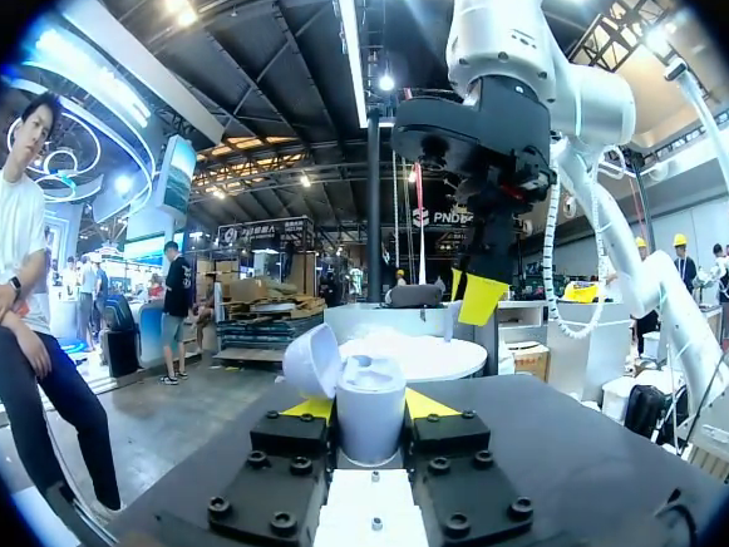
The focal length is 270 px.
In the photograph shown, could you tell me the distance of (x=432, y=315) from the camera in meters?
1.408

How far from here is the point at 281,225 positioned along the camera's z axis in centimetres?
548.7

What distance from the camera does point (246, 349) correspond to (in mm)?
2888

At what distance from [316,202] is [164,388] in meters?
4.912

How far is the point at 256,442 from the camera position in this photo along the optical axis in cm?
6.4

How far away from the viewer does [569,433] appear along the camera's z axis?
0.261 m

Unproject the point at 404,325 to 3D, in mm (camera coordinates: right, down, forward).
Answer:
(217, 281, 1401)

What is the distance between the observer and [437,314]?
1.409m

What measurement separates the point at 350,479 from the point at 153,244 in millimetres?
4535

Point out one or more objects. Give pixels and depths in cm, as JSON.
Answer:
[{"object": "case", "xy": [370, 388], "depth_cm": 8.3}]

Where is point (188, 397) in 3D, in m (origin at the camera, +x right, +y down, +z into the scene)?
(-1.512, 1.021, 1.703)

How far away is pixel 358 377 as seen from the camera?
8.8 cm

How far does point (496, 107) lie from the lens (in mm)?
135

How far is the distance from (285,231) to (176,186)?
298.5cm

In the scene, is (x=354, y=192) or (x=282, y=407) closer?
(x=282, y=407)

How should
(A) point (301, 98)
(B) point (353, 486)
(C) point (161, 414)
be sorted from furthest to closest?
(A) point (301, 98)
(C) point (161, 414)
(B) point (353, 486)

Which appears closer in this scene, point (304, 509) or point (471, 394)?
point (304, 509)

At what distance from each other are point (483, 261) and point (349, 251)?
5.539m
